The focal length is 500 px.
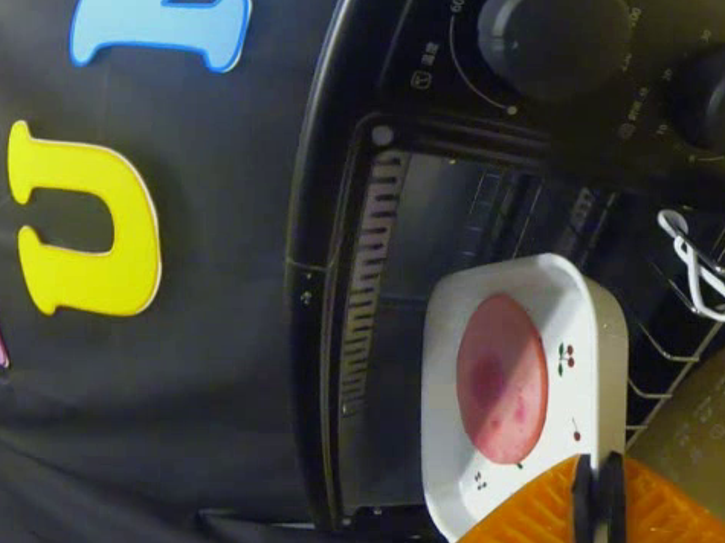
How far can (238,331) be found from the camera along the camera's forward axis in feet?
2.506

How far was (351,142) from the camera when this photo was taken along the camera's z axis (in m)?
0.123

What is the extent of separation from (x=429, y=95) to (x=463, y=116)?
1.1 cm

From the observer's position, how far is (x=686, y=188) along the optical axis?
13.6 centimetres

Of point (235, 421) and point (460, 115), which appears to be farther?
point (235, 421)

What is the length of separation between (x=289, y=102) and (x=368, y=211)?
0.504 metres

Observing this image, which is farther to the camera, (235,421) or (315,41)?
(235,421)

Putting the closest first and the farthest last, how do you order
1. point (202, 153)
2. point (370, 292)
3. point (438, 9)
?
1. point (438, 9)
2. point (370, 292)
3. point (202, 153)

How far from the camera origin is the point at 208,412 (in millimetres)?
858

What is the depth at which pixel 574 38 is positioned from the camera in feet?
0.317

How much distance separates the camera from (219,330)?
767 mm

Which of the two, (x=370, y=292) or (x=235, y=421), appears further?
(x=235, y=421)

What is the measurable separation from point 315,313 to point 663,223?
12.2 centimetres

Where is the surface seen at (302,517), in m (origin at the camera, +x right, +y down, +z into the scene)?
(-0.201, 0.603, 1.009)

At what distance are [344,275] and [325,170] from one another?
38 mm

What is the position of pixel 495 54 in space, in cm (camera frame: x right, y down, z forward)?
(2.5, -5.6, 10.1)

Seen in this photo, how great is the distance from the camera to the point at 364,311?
0.163 m

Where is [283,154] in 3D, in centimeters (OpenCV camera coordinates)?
(-11.1, -16.0, 62.0)

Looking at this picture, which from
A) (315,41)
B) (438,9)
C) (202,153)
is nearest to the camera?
(438,9)

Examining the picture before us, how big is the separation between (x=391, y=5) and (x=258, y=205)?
1.884 ft

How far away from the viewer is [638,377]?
17.5cm

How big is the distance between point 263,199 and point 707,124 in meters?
0.594

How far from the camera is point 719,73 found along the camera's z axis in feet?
0.324
